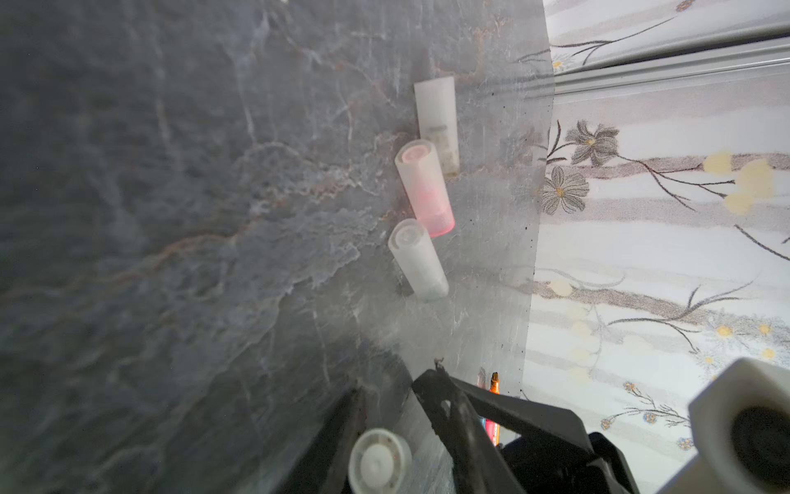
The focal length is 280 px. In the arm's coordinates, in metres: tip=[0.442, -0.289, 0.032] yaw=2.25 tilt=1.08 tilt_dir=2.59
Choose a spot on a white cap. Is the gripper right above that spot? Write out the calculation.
White cap: pixel (379, 462)
Going straight down, the gripper lands at: (367, 386)
Offset right in the picture: about -0.019 m, ignoring height (the point only appears right of the landing spot because of the viewpoint)
Offset up in the picture: about -0.006 m
Picture right, in the arm's axes = (cos(yaw), sin(yaw)) = (cos(2.25), sin(2.25)) = (-0.628, 0.778)
Picture up, in the arm's axes = (-sin(yaw), cos(yaw)) = (-0.778, -0.628)
Move = offset right * picture right + offset up * picture up = -0.019 * (-0.628, 0.778) + (-0.006) * (-0.778, -0.628) = (0.017, -0.011) m
New position = tip + move = (0.442, -0.289) + (0.017, -0.011) = (0.459, -0.300) m
Length of the move = sqrt(0.017^2 + (-0.011)^2) = 0.02025 m
Lined up (within 0.02 m)? 0.02025 >= 0.02, so no
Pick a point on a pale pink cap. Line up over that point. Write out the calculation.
Pale pink cap: pixel (418, 165)
Going straight down, the gripper lands at: (367, 386)
Offset right in the picture: about 0.015 m
Offset up in the picture: about 0.075 m
Picture right, in the arm's axes = (cos(yaw), sin(yaw)) = (cos(2.25), sin(2.25)) = (-0.628, 0.778)
Picture up, in the arm's axes = (-sin(yaw), cos(yaw)) = (-0.778, -0.628)
Move = offset right * picture right + offset up * picture up = 0.015 * (-0.628, 0.778) + 0.075 * (-0.778, -0.628) = (-0.068, -0.035) m
New position = tip + move = (0.442, -0.289) + (-0.068, -0.035) = (0.374, -0.324) m
Length of the move = sqrt((-0.068)^2 + (-0.035)^2) = 0.076 m
Lined up before the move (within 0.02 m)? 0.076 >= 0.02, so no
